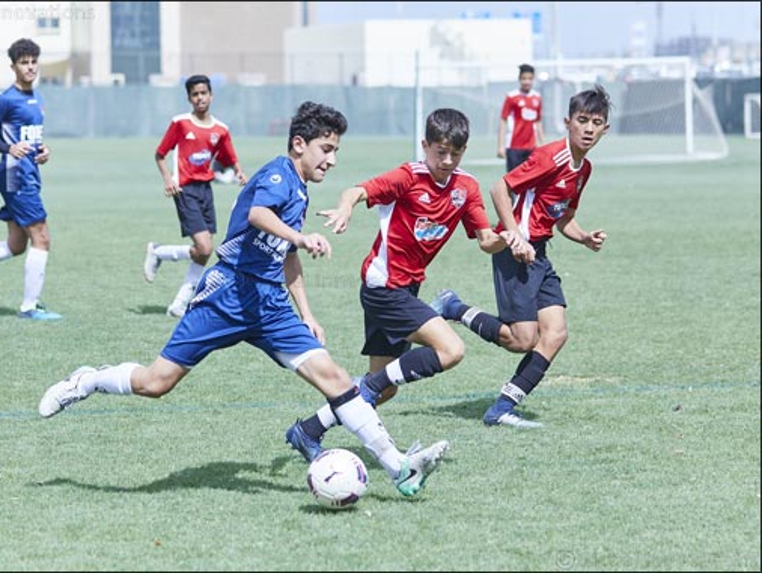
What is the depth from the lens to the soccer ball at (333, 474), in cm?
1264.8
